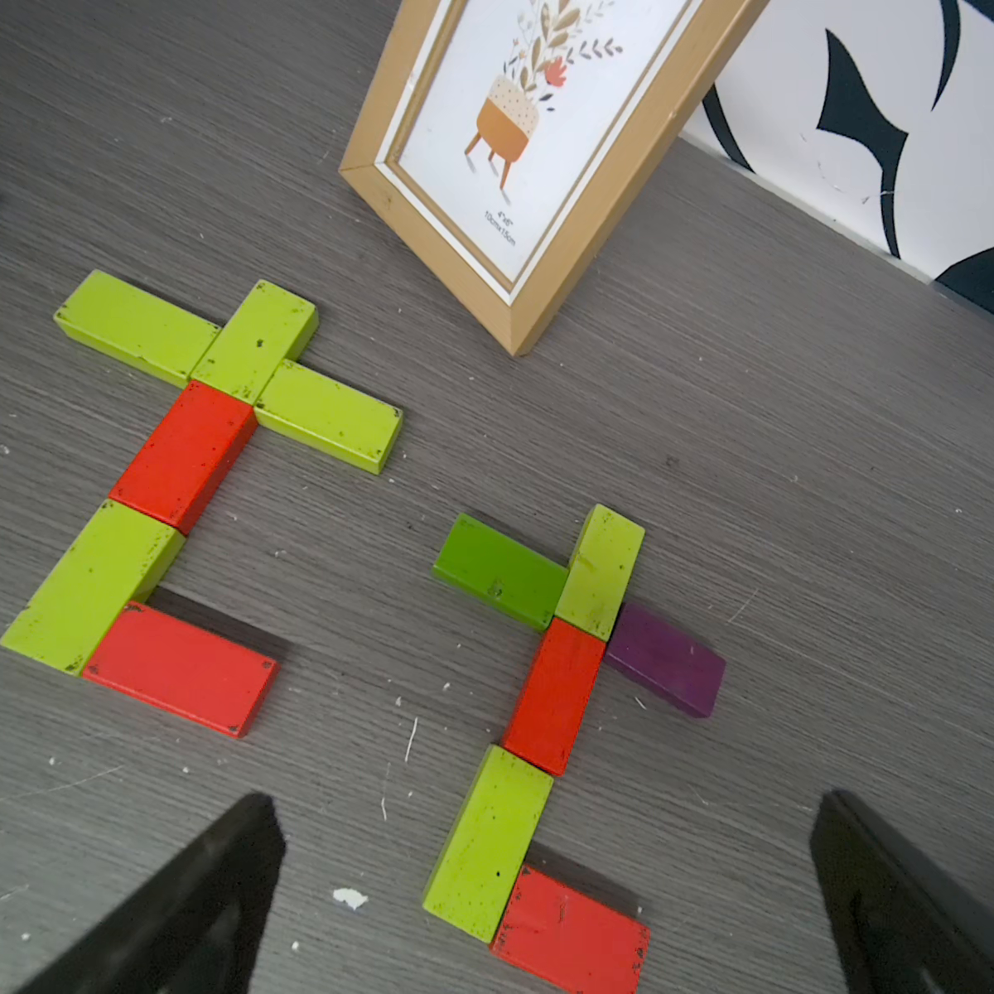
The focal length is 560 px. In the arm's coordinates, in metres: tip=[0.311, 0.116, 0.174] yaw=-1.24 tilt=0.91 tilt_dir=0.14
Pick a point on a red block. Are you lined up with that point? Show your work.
Red block: pixel (164, 660)
Where the gripper would land if lowered vertically: (472, 788)
Offset right in the picture ≈ -0.122 m
Offset up in the picture ≈ 0.042 m
Picture right, in the arm's axes = (cos(yaw), sin(yaw)) = (cos(-1.24), sin(-1.24)) = (0.325, -0.946)
Picture up, in the arm's axes = (-sin(yaw), cos(yaw)) = (0.946, 0.325)
Move = offset right × picture right + offset up × picture up = -0.122 × (0.325, -0.946) + 0.042 × (0.946, 0.325) = (0.000, 0.129) m
New position = tip + move = (0.311, 0.116) + (0.000, 0.129) = (0.311, 0.245) m
Length of the move = √(0.000² + 0.129²) = 0.129 m
Lined up (within 0.02 m)? 0.129 ≥ 0.02, so no
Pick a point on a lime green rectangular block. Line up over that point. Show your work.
Lime green rectangular block: pixel (484, 851)
Where the gripper would land if lowered vertically: (472, 788)
Offset right in the picture ≈ 0.006 m
Offset up in the picture ≈ -0.020 m
Picture right, in the arm's axes = (cos(yaw), sin(yaw)) = (cos(-1.24), sin(-1.24)) = (0.325, -0.946)
Picture up, in the arm's axes = (-sin(yaw), cos(yaw)) = (0.946, 0.325)
Move = offset right × picture right + offset up × picture up = 0.006 × (0.325, -0.946) + (-0.020) × (0.946, 0.325) = (-0.017, -0.012) m
New position = tip + move = (0.311, 0.116) + (-0.017, -0.012) = (0.294, 0.104) m
Length of the move = √((-0.017)² + (-0.012)²) = 0.021 m
Lined up to begin with (within 0.02 m)? 0.021 ≥ 0.02, so no
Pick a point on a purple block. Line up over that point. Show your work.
Purple block: pixel (655, 653)
Where the gripper would land if lowered vertically: (472, 788)
Offset right in the picture ≈ 0.084 m
Offset up in the picture ≈ 0.056 m
Picture right, in the arm's axes = (cos(yaw), sin(yaw)) = (cos(-1.24), sin(-1.24)) = (0.325, -0.946)
Picture up, in the arm's axes = (-sin(yaw), cos(yaw)) = (0.946, 0.325)
Move = offset right × picture right + offset up × picture up = 0.084 × (0.325, -0.946) + 0.056 × (0.946, 0.325) = (0.080, -0.061) m
New position = tip + move = (0.311, 0.116) + (0.080, -0.061) = (0.391, 0.055) m
Length of the move = √(0.080² + (-0.061)²) = 0.101 m
Lined up to begin with (within 0.02 m)? 0.101 ≥ 0.02, so no
